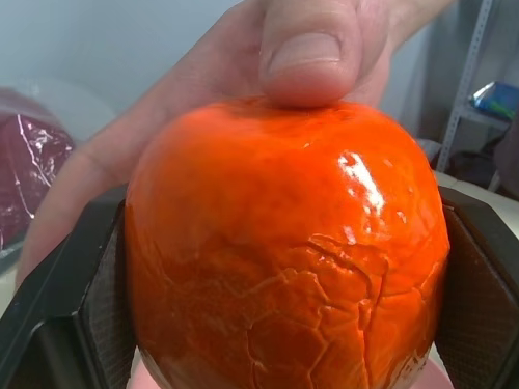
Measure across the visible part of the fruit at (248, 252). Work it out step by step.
Actual size ≈ 5.5 cm
Opposite edges: (129, 252), (446, 252)
Size in pixels = 446 - 129 = 317 px
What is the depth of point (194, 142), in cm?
6.9
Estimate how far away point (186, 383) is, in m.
0.07
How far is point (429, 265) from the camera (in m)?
0.07
